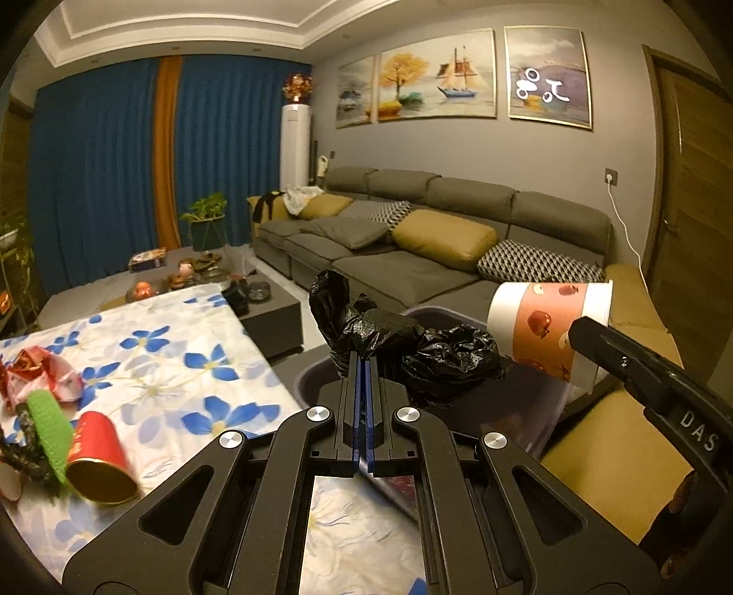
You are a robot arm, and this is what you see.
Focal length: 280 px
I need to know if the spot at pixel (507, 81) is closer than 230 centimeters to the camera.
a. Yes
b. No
a.

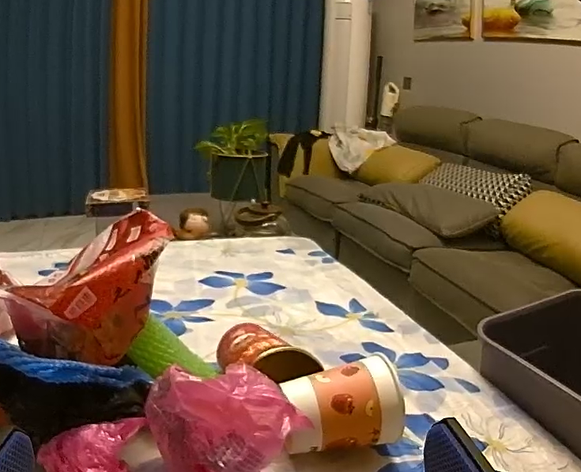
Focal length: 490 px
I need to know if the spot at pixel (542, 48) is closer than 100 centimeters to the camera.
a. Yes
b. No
b.

